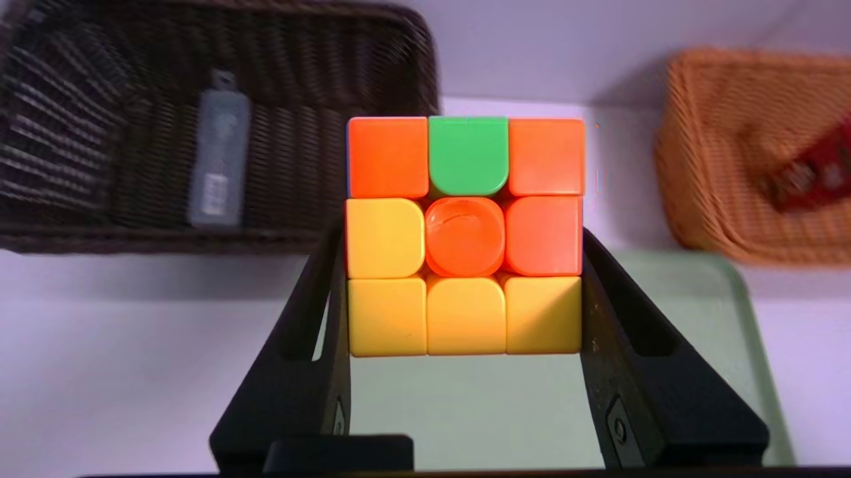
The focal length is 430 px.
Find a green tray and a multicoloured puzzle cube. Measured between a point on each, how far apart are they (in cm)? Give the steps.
Green tray: pixel (492, 413), depth ≈ 33.5 cm
Multicoloured puzzle cube: pixel (468, 183), depth ≈ 11.2 cm
Difference in the image plane ≈ 15.6 cm
Depth difference = 33.5 - 11.2 = 22.3 cm
Distance = sqrt(difference in the image plane^2 + depth difference^2) = sqrt(15.6^2 + 22.3^2) = 27.2 cm
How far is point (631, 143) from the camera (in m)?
0.442
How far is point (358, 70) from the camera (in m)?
0.379
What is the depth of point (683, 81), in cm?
36.2
